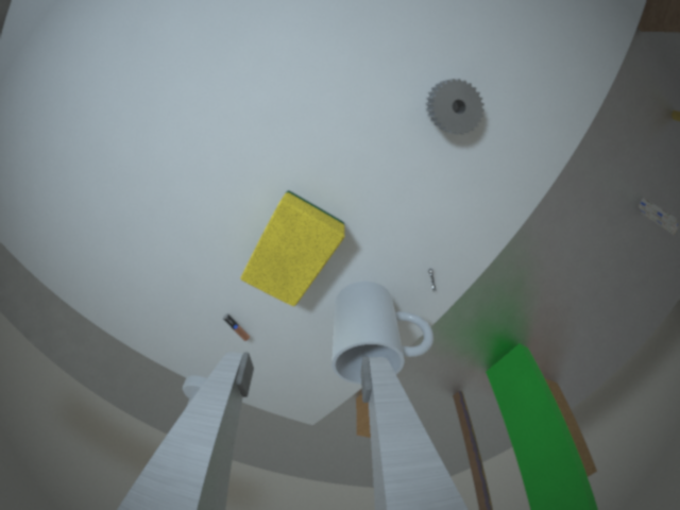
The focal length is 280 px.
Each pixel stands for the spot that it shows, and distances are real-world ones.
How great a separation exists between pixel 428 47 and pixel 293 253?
21.7cm

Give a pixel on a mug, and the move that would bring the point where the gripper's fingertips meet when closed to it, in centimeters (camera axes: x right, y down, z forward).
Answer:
[371,325], offset (4.1, 2.1, 14.0)

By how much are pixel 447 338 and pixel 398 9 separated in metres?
1.791

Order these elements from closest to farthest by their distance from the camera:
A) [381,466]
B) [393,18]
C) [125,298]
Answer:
1. [381,466]
2. [393,18]
3. [125,298]

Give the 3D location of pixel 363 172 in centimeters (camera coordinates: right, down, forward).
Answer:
(2.1, -7.3, 23.7)

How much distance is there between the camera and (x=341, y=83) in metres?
0.198

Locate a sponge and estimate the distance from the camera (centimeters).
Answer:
[293,249], 24.4 centimeters

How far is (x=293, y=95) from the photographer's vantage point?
0.203 m

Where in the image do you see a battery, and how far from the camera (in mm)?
[236,327], 327 mm

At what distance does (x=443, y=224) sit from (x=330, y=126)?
0.142 metres

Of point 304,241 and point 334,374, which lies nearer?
point 304,241

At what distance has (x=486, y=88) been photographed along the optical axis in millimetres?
191

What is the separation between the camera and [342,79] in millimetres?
196

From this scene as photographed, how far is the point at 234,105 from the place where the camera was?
206mm

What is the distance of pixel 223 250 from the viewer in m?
0.280

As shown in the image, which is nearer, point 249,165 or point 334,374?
point 249,165

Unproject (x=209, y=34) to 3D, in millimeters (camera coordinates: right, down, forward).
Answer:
(-114, -193, 170)

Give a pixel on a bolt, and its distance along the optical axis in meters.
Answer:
(431, 278), 0.288 meters

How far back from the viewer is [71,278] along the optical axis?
12.39 inches

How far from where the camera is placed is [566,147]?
8.21 inches

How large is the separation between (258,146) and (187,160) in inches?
2.99

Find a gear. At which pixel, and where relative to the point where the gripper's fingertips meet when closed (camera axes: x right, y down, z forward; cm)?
[464, 106], offset (11.5, -16.2, 9.0)
